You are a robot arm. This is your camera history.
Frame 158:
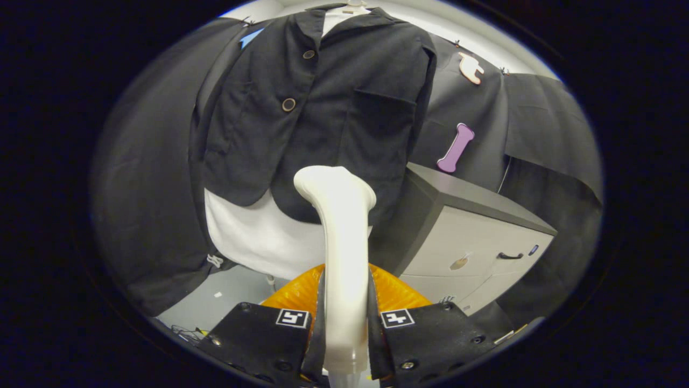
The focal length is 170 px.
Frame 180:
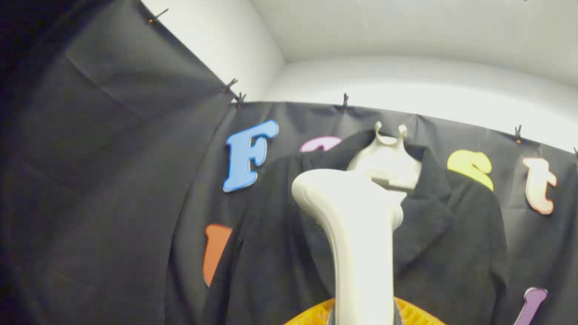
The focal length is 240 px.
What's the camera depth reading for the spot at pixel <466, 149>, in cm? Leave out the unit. 77.8
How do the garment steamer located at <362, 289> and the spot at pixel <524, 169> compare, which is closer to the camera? garment steamer located at <362, 289>
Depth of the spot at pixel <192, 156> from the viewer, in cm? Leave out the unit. 100.6
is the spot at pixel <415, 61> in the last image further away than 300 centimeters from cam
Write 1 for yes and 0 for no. 0
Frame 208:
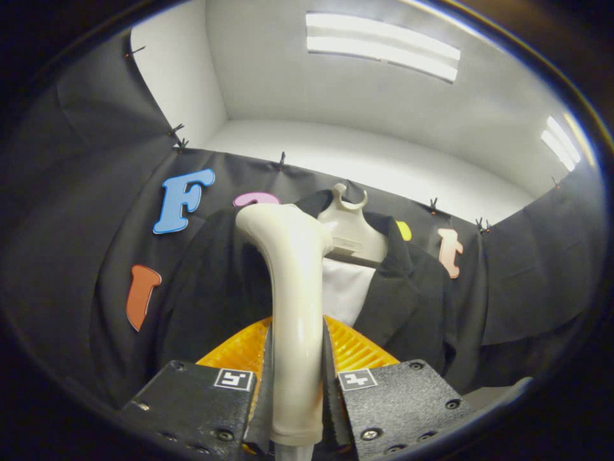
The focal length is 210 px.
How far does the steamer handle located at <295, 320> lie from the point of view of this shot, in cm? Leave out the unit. 10.6
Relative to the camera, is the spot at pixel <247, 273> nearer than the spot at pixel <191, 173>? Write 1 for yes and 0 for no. 1
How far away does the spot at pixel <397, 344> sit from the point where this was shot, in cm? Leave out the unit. 18.7
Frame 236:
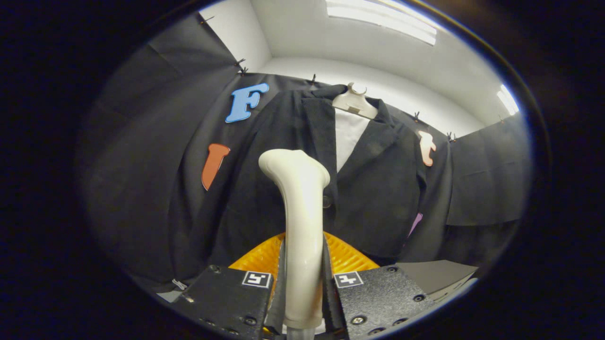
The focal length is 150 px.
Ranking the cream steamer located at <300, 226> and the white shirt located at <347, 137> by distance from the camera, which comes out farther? white shirt
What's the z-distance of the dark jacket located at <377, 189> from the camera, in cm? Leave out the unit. 26.4
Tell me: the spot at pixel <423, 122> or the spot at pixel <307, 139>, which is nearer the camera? spot at pixel <307, 139>
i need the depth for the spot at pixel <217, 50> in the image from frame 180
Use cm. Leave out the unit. 167.3
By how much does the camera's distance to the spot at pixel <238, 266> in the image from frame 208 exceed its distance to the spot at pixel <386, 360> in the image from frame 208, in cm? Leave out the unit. 13.4
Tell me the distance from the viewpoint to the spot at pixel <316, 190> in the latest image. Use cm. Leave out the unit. 14.0
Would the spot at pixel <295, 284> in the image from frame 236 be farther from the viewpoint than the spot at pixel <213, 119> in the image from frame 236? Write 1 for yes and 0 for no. 0
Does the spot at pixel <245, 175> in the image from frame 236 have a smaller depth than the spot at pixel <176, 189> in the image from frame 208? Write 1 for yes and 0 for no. 1
